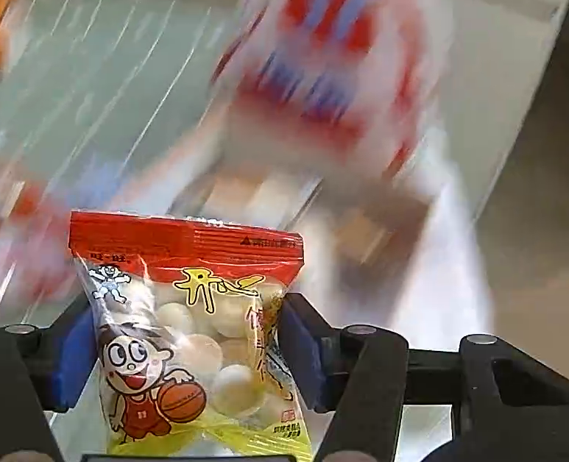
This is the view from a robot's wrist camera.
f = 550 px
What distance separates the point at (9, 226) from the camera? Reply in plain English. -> By my estimate, the point at (9, 226) is 14.7 inches from the camera.
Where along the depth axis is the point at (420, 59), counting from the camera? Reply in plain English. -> Seen from the camera, the point at (420, 59) lies at a depth of 17.2 inches.
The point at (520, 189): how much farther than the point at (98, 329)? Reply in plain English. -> Measured from the camera, the point at (520, 189) sits behind the point at (98, 329) by 74.3 inches.
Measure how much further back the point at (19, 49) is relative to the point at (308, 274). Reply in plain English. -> The depth gap between the point at (308, 274) and the farther point at (19, 49) is 8.2 inches.
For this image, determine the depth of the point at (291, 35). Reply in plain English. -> The camera is separated from the point at (291, 35) by 17.8 inches.
